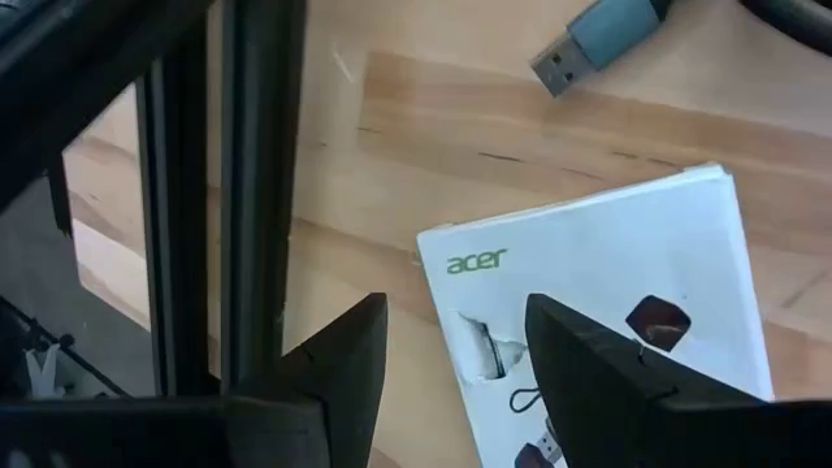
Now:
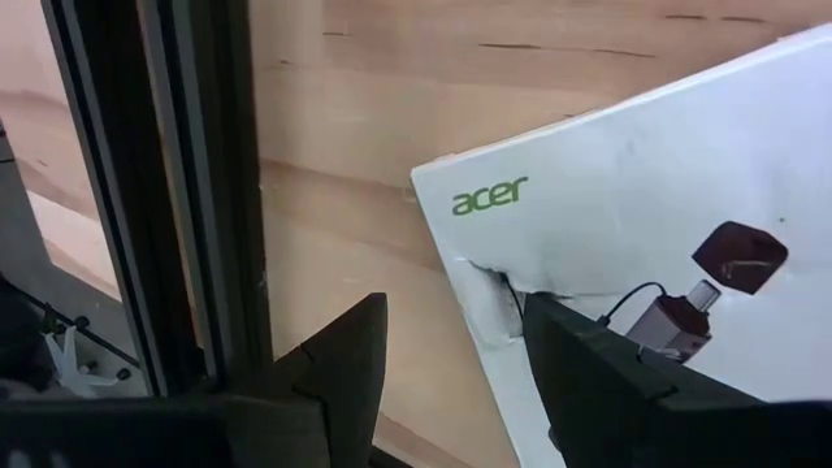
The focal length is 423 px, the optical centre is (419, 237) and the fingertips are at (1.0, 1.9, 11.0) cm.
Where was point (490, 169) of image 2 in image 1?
[478, 240]
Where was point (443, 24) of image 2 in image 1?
[451, 135]
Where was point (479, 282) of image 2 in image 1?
[464, 330]
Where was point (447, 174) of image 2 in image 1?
[445, 241]
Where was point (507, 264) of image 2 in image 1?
[487, 317]
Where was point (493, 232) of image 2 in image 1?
[478, 289]
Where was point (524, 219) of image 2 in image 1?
[502, 281]
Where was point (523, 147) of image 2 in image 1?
[505, 226]
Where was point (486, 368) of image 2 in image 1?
[466, 404]
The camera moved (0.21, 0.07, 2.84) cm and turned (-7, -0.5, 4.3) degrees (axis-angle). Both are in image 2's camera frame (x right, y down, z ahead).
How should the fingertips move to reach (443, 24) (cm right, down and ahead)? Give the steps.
Same point in image 1: (451, 135)
Lens distortion: small
With the camera's turn undone = (451, 135) rotated by (7, 0.5, -4.3) degrees = (446, 76)
Disparity in y = 76 - 24 = 52 px
Pixels from centre = 76 - 237 = -161 px
Depth = (focal length * move down - pixels from centre * move ahead) / disparity = (423 * 0.07 - (-161) * 2.84) / 52 = (29.61 - (-457.24)) / 52 = 486.85 / 52 = 9.4 cm
Right of the camera = (x - centre x) * depth / focal length = (443 - 419) * 9.4 / 423 = 0.5 cm
Down from the camera = (y - centre y) * depth / focal length = (24 - 237) * 9.4 / 423 = -4.7 cm
Offset = (right, down, depth) - fingertips = (0.5, -4.7, 9.4) - (1.0, 1.9, 11.0) = (-0.5, -6.6, -1.6) cm
Between the fingers? no
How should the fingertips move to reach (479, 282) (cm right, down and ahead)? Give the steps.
Same point in image 1: (464, 330)
Lens distortion: small
With the camera's turn undone = (464, 330) rotated by (7, 0.5, -4.3) degrees = (472, 273)
Disparity in y = 273 - 282 = -9 px, too small to triangulate
Estimated depth ≈ 10.9 cm
Right of the camera = (x - centre x) * depth / focal length = (479 - 419) * 10.9 / 423 = 1.5 cm
Down from the camera = (y - centre y) * depth / focal length = (282 - 237) * 10.9 / 423 = 1.2 cm
Offset = (right, down, depth) - fingertips = (1.5, 1.2, 10.9) - (1.0, 1.9, 11.0) = (0.5, -0.7, -0.1) cm
Between the fingers? yes
